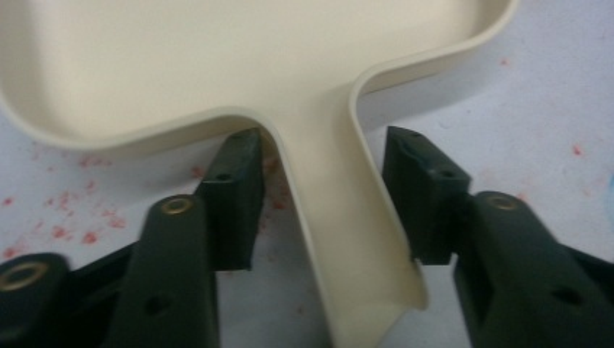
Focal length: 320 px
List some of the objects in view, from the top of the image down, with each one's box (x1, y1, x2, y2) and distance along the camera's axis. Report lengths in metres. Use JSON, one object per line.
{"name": "red crumb", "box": [191, 165, 206, 178], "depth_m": 0.107}
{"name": "red crumb", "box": [52, 226, 68, 239], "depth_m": 0.101}
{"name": "red crumb", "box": [81, 232, 98, 244], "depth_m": 0.101}
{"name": "red crumb", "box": [3, 248, 17, 260], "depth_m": 0.100}

